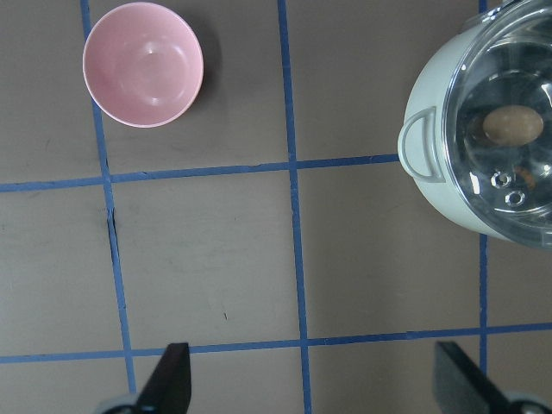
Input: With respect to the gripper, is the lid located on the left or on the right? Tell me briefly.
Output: In the photo, the lid is found to the right of the gripper.
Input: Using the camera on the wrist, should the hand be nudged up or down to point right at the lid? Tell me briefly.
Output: Going by the hand-eye camera, the hand must shift toward the lid up.
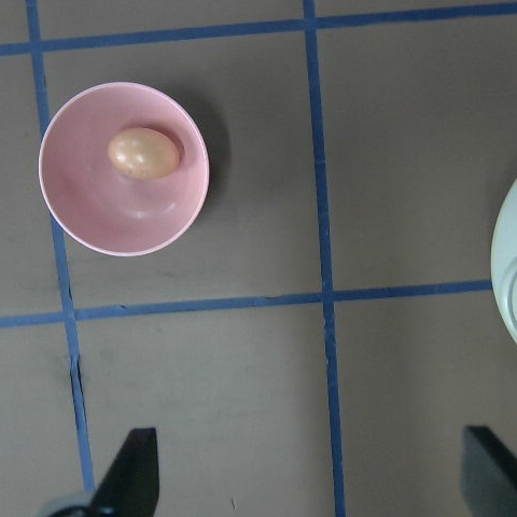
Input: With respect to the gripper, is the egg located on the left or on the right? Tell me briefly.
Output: In the photo, the egg is found to the left of the gripper.
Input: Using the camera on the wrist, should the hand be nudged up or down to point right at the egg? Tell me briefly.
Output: Going by the hand-eye camera, the hand must shift toward the egg up.
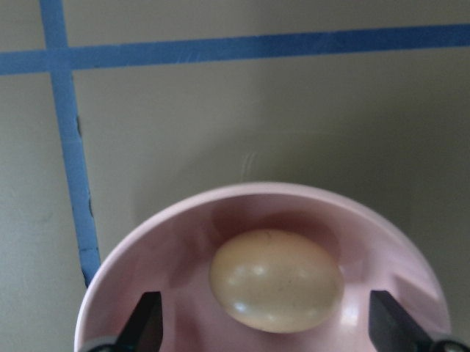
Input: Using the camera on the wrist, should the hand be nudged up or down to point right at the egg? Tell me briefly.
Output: Going by the hand-eye camera, the hand must shift toward the egg up.
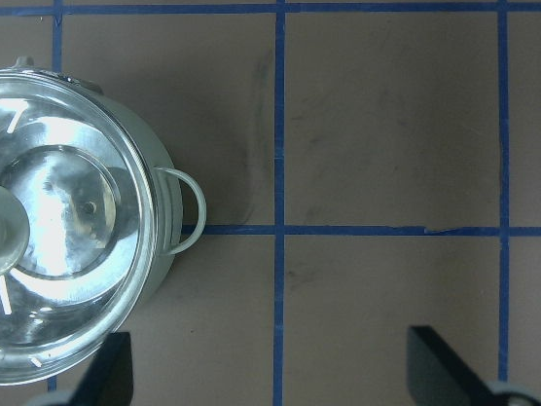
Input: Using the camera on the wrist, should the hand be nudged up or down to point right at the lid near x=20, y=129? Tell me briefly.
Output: Going by the hand-eye camera, the hand must shift toward the lid near x=20, y=129 up.
